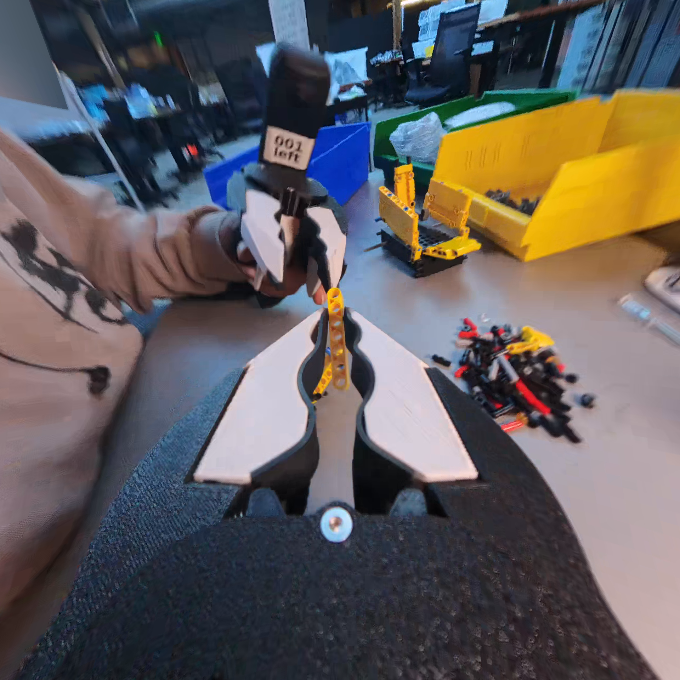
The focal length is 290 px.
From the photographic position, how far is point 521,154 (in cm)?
43.6

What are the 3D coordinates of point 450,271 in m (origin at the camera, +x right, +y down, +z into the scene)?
(0.131, -0.082, 0.339)

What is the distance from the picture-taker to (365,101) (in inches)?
84.44

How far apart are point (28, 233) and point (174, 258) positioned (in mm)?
110

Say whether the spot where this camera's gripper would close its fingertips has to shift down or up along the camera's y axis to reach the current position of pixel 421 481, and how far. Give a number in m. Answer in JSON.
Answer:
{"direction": "down", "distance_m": 0.046}

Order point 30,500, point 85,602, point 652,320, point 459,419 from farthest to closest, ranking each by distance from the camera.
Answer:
point 652,320 > point 30,500 > point 459,419 > point 85,602

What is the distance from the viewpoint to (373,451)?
7.0cm

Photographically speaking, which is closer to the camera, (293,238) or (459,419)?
(459,419)

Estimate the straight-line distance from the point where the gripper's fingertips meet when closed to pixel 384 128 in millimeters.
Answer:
596

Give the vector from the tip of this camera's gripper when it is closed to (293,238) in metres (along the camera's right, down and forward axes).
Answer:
(-0.040, -0.074, 0.094)

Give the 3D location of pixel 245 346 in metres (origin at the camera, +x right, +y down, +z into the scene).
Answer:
(-0.098, 0.006, 0.297)

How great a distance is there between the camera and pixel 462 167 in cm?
42.7

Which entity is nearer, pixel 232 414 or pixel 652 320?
pixel 232 414

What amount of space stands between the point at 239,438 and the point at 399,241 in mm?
339

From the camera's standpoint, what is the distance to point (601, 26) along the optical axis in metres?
3.707

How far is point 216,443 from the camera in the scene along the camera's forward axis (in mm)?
70

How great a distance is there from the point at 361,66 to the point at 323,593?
121.44 inches

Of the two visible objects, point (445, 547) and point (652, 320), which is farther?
point (652, 320)

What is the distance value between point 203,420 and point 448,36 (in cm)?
418.7

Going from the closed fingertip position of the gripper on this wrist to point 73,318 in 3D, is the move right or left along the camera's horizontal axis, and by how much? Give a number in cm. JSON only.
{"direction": "left", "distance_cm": 22.0}

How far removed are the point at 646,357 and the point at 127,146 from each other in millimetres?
3924

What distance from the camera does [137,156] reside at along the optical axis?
9.584ft

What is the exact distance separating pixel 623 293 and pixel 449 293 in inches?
6.07

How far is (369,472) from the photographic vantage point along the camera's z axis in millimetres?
74

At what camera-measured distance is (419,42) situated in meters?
3.988

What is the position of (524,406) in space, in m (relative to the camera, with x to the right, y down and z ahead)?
(0.129, 0.046, 0.199)

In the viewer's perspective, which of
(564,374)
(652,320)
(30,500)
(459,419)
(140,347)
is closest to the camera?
(459,419)
